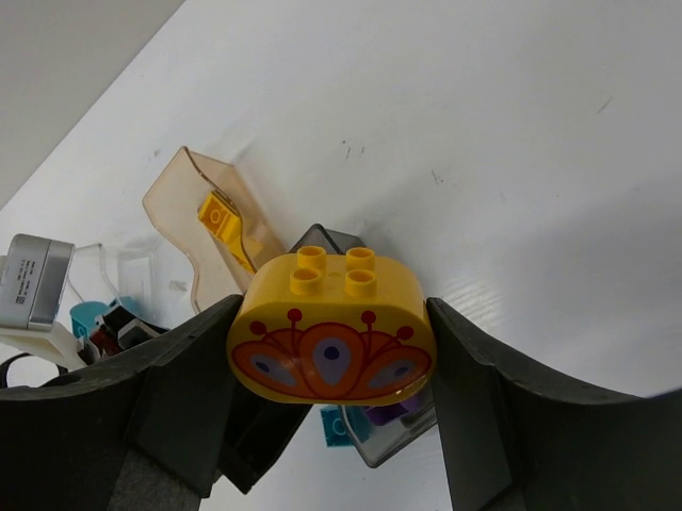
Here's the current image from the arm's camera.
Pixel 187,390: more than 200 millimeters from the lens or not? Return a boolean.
false
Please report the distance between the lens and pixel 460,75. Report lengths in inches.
around 13 inches
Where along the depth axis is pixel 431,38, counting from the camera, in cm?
around 34 centimeters
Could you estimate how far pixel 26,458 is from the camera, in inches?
around 2 inches
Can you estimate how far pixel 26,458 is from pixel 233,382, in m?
around 0.08 meters
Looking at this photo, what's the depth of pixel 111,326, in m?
around 0.26 meters
